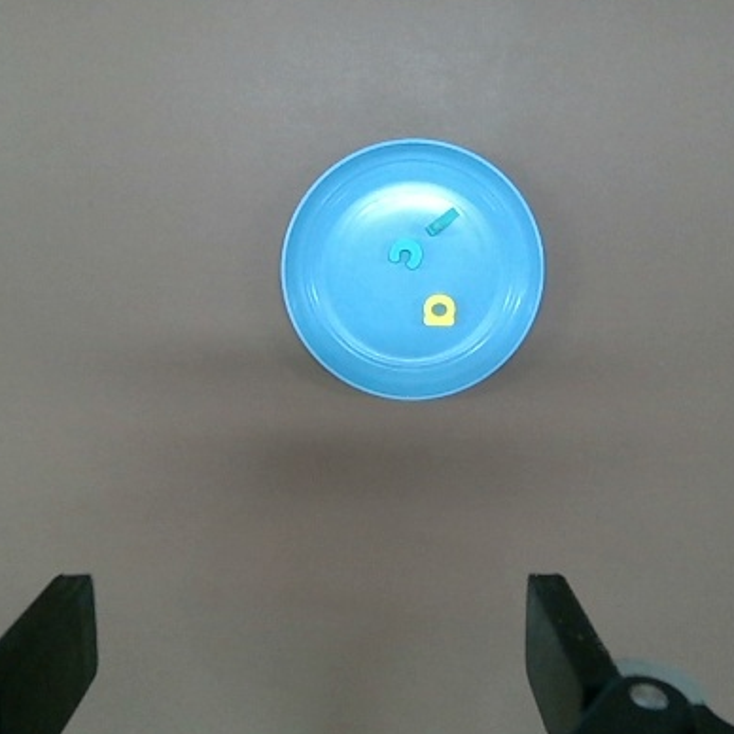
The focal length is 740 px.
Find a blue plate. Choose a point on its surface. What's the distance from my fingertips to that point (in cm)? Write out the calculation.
Where the fingertips would meet: at (313, 590), depth ≈ 16.4 cm
Blue plate: at (415, 246), depth ≈ 56.5 cm
Ahead = object depth - fingertip depth = 56.5 - 16.4 = 40.1 cm
Right of the fingertips ≈ 5.3 cm
Down from the fingertips ≈ -11.3 cm
Straight-line distance = √(ahead² + right² + down²) = √(40.1² + 5.3² + (-11.3)²) = 42.0 cm
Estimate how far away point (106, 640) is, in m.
0.63
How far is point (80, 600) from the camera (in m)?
0.14
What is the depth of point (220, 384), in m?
0.60
